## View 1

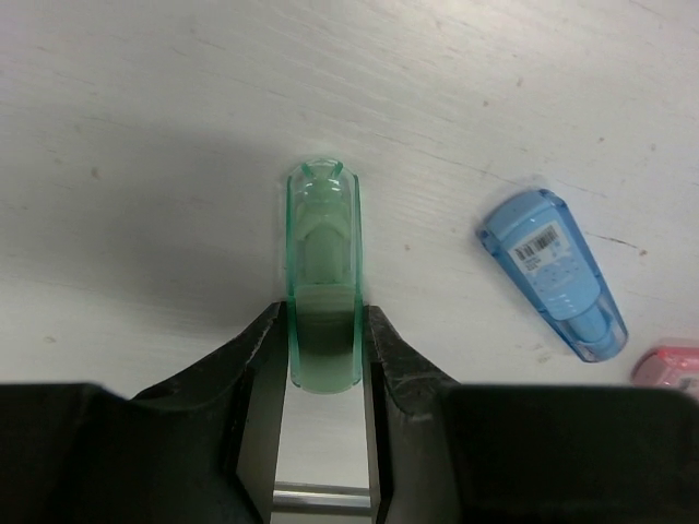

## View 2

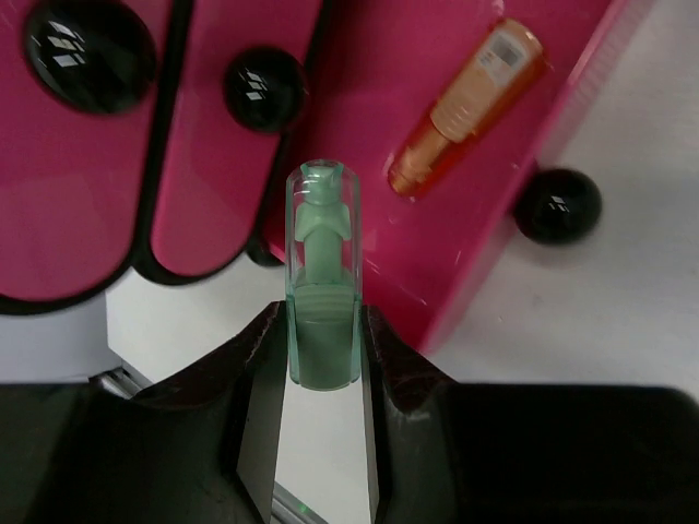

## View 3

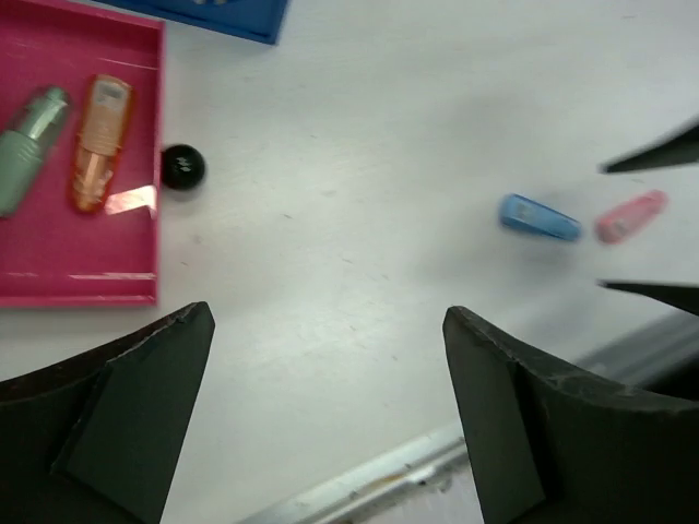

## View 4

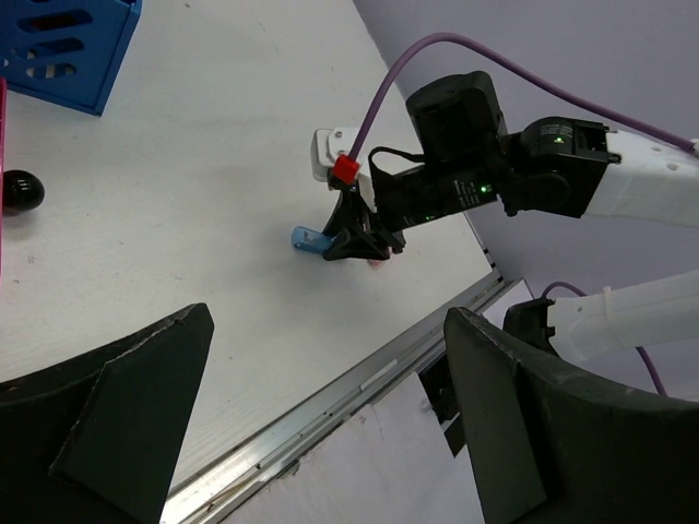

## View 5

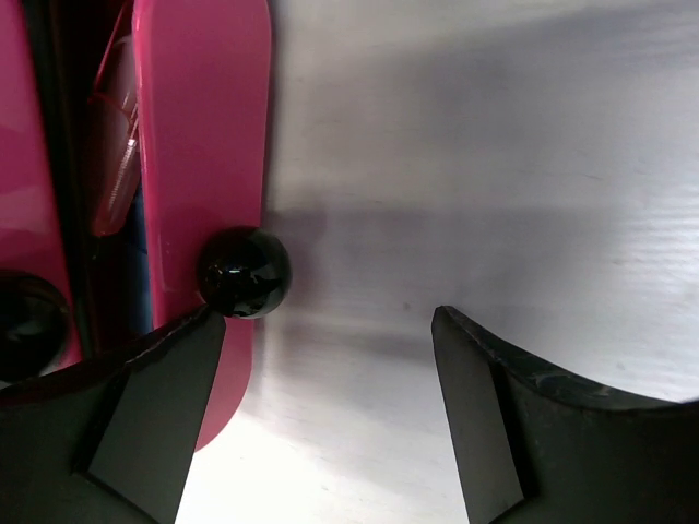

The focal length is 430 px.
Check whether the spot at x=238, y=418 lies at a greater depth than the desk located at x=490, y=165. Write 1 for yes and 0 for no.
1

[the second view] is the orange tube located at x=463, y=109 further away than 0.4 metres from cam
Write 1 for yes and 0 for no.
0

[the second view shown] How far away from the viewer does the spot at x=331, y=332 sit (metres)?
Estimated at 0.139 metres.

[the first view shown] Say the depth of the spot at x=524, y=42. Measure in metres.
0.114 metres or so.

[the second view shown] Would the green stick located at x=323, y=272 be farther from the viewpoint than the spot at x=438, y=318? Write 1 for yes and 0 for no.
0

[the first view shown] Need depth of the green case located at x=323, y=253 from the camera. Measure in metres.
It's about 0.130 metres away.

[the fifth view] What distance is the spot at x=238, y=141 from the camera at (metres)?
About 0.139 metres.

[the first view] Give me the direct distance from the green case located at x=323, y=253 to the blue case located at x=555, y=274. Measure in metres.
Close to 0.076 metres.

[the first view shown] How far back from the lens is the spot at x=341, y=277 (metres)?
It's 0.134 metres away.

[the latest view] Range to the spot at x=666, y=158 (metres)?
Somewhere near 0.107 metres.

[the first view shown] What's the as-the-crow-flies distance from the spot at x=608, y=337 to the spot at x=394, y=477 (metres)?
Roughly 0.135 metres.

